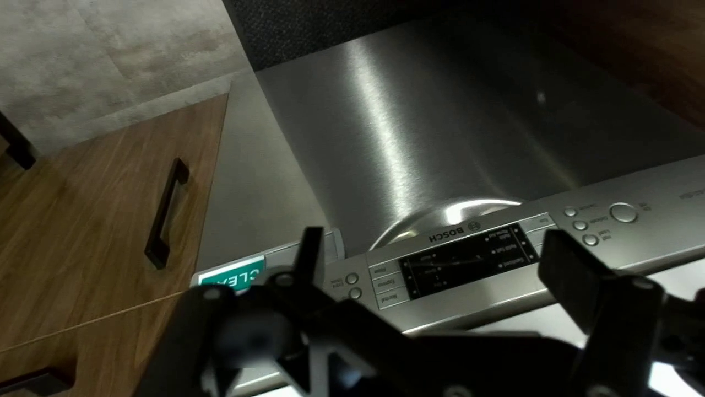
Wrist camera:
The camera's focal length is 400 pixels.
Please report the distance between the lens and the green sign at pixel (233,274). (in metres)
About 0.448 metres
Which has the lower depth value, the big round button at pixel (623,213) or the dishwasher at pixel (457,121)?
The big round button
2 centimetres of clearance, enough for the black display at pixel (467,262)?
No
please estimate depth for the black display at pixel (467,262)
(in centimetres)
About 37.5 centimetres
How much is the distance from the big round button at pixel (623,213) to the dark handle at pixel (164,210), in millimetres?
About 557 millimetres
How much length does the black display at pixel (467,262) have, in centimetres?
About 12.0 centimetres
